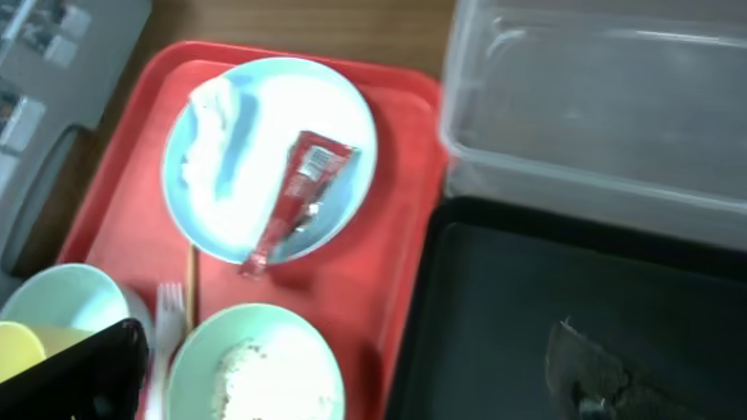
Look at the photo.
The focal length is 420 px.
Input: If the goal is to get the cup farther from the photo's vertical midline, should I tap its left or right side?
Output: right
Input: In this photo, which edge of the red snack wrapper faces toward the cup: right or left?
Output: left
